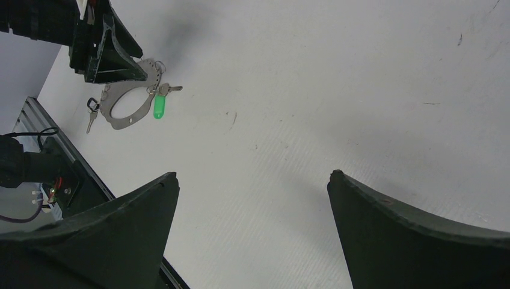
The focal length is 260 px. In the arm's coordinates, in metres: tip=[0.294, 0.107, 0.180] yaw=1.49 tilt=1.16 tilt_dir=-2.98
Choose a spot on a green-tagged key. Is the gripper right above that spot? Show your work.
Green-tagged key: pixel (165, 88)
Spot straight below the gripper: (325, 190)
Offset right in the picture ≈ -0.268 m
Offset up in the picture ≈ 0.182 m
Picture right, in the arm's axes = (cos(yaw), sin(yaw)) = (cos(1.49), sin(1.49)) = (0.081, 0.997)
Picture up, in the arm's axes = (-sin(yaw), cos(yaw)) = (-0.997, 0.081)
Move = offset right · picture right + offset up · picture up = -0.268 · (0.081, 0.997) + 0.182 · (-0.997, 0.081) = (-0.203, -0.252) m
New position = tip + move = (0.294, 0.107) + (-0.203, -0.252) = (0.091, -0.145) m
Distance to move = √((-0.203)² + (-0.252)²) = 0.324 m
Lined up (within 0.02 m)? 0.324 ≥ 0.02, so no
